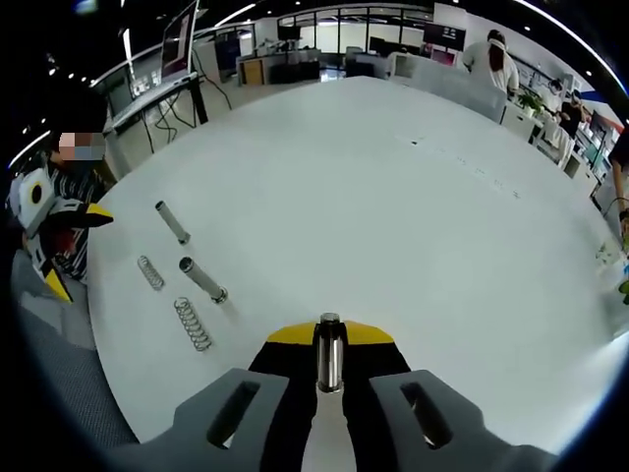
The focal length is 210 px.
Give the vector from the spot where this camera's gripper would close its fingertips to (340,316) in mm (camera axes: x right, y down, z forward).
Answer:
(11, 4, 31)

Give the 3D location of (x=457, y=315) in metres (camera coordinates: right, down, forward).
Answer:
(0.122, 0.074, 0.147)

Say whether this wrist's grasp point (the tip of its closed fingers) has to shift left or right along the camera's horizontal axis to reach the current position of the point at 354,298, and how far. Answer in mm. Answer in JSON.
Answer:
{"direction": "right", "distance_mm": 23}

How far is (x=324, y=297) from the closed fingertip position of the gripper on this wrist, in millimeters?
43

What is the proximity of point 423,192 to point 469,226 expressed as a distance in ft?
0.251

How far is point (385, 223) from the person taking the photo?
215mm

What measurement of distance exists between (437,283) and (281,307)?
0.142m

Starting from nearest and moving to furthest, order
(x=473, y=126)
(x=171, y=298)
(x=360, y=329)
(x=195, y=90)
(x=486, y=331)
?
(x=360, y=329) → (x=486, y=331) → (x=171, y=298) → (x=473, y=126) → (x=195, y=90)

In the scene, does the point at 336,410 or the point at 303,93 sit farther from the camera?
the point at 303,93

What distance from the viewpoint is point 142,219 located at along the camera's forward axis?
23.6cm

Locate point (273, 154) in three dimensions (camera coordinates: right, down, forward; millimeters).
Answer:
(-77, -125, 312)

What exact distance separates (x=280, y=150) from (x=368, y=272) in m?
0.245

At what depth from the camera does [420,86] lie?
72.4 centimetres

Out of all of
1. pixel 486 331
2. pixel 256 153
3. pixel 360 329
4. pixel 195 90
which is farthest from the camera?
pixel 195 90

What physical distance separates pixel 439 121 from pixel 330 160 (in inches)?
15.39

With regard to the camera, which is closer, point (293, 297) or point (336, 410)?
point (336, 410)

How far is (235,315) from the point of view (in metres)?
0.157

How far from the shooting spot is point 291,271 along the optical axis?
183mm

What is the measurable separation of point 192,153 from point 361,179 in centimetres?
34.3

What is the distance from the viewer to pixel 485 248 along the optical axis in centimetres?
18.9

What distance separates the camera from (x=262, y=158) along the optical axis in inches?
12.07

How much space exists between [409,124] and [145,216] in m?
0.548

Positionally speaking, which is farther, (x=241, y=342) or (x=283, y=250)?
(x=283, y=250)

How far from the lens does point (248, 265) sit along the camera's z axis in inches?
7.42

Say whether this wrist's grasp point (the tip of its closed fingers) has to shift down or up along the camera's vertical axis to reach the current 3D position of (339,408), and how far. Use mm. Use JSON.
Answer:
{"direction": "down", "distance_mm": 64}

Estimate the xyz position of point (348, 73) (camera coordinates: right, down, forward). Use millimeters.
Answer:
(556, -3348, 3405)

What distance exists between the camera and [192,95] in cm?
53.7
